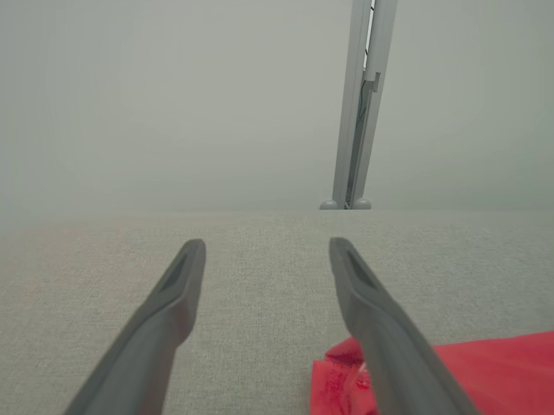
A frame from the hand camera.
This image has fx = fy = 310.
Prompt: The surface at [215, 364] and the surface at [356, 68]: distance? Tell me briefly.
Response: They're about 567 mm apart.

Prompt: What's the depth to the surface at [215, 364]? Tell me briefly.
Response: It's 203 mm away.

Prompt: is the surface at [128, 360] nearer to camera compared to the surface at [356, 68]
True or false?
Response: True.

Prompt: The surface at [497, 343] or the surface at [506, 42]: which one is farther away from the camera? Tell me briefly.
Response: My answer is the surface at [506, 42].

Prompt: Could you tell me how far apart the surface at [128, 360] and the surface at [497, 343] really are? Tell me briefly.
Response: Roughly 243 mm.

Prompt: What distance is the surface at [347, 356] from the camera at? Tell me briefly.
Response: Its depth is about 189 mm.

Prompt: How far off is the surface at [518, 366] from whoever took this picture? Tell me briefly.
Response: The depth is 183 mm.

